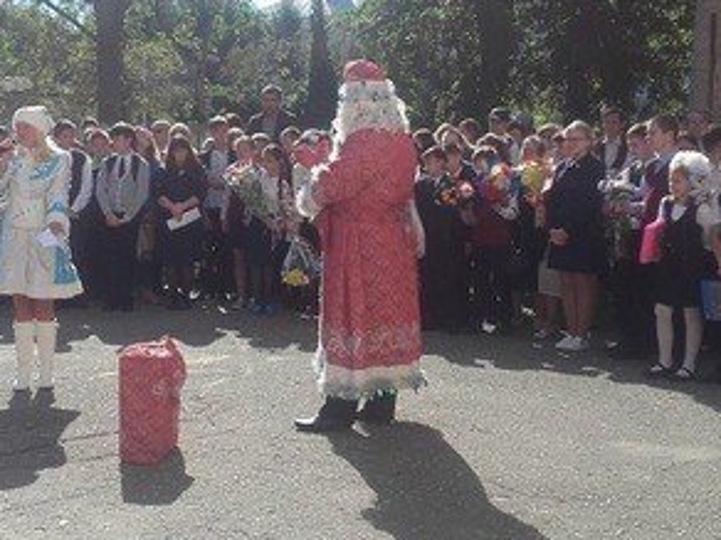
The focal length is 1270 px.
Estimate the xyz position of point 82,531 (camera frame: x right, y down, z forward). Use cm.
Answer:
(-129, 121, 588)

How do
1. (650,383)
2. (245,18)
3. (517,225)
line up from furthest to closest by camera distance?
(245,18) → (517,225) → (650,383)

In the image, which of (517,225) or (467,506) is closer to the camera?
(467,506)

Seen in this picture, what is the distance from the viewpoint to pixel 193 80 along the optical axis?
37173 millimetres

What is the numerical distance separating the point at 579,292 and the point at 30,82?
27.5 meters

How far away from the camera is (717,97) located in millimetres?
13144

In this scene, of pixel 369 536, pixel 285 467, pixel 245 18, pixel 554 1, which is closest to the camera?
pixel 369 536

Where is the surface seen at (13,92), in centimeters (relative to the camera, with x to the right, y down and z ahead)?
(-1021, -523, 3698)

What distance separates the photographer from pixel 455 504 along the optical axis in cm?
640

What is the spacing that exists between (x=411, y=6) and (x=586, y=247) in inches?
574

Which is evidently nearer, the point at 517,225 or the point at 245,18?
the point at 517,225

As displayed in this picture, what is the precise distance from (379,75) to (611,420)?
2690mm

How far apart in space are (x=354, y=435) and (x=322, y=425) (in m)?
0.21

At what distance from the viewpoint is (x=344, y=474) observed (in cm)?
688

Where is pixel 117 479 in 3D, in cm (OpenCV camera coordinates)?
(-129, 112, 675)

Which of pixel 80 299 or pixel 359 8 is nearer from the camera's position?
pixel 80 299

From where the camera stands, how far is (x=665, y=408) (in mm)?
8715

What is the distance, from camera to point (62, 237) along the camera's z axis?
8728 mm

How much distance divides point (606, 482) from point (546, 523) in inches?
32.7

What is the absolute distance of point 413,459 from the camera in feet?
23.6

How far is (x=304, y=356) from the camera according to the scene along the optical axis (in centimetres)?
1069

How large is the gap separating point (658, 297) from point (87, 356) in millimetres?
4634

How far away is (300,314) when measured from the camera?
523 inches
